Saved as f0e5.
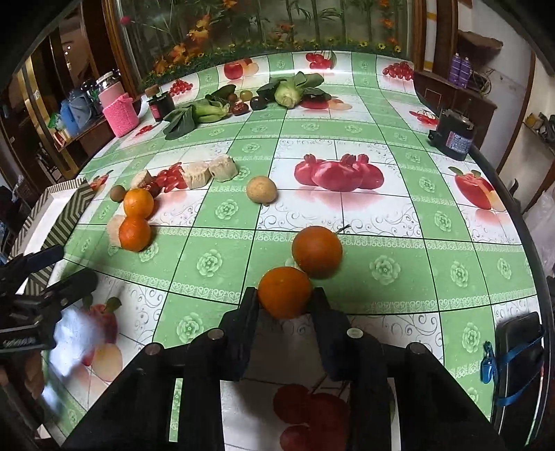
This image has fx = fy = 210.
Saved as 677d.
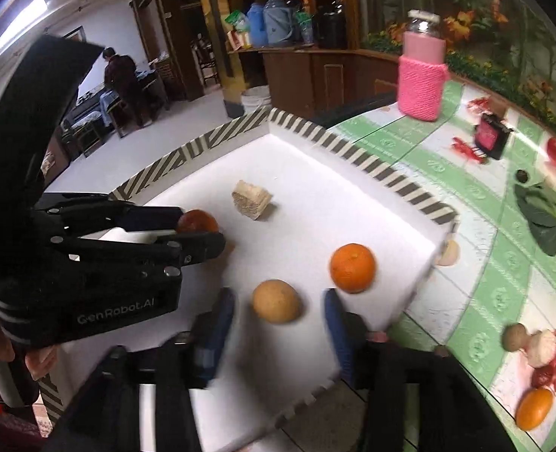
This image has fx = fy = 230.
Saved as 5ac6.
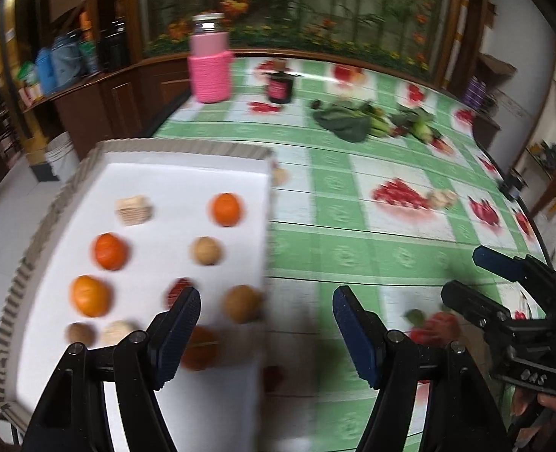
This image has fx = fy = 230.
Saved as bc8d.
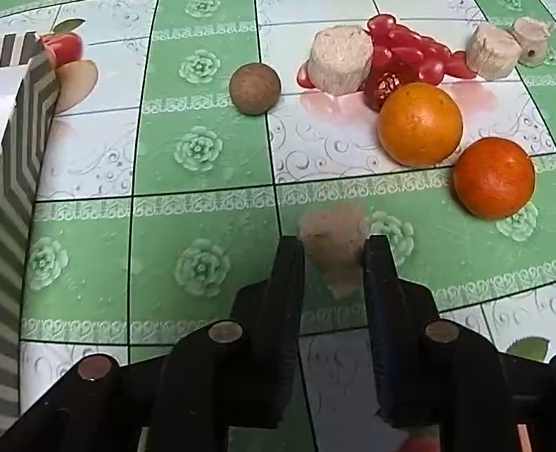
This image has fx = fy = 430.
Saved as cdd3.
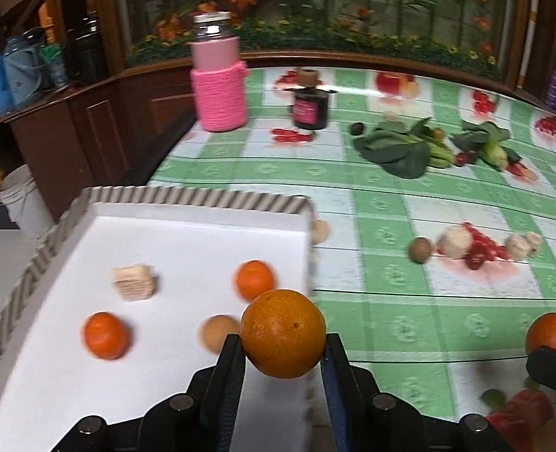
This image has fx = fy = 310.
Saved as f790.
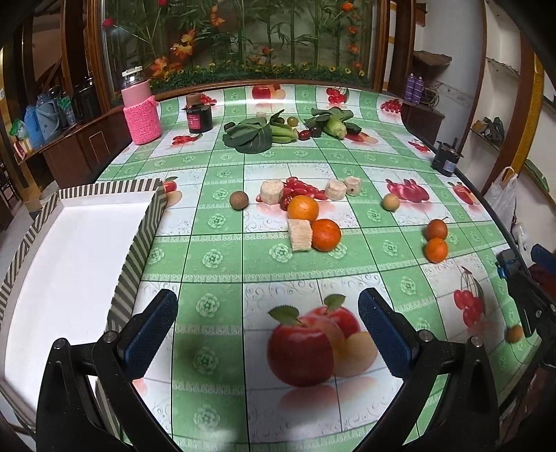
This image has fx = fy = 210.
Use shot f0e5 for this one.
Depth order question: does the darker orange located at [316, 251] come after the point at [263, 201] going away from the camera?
no
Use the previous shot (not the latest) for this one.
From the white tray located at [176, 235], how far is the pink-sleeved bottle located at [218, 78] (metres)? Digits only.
0.254
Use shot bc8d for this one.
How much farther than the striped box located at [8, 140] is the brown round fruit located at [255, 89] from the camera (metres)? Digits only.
0.031
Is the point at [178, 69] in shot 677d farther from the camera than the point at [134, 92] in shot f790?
yes
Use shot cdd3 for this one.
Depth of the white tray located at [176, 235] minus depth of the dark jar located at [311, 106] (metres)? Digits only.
-0.165
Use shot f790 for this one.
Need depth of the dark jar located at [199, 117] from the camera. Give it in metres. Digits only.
0.400
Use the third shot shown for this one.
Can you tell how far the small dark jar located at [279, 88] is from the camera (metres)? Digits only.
0.389
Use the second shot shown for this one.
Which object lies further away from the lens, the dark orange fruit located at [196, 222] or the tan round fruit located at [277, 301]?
dark orange fruit
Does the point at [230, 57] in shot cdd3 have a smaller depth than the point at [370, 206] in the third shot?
no
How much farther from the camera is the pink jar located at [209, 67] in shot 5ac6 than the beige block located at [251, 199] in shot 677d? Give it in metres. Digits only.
0.171
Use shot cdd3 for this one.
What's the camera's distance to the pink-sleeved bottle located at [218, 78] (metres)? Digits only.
0.403
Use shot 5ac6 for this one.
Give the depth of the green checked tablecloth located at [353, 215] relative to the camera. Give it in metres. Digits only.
0.242
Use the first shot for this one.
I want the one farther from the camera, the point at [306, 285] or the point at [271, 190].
point at [271, 190]
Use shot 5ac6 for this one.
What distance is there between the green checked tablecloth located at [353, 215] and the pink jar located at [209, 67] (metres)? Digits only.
0.356
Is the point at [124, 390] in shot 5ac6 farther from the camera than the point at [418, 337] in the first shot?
no
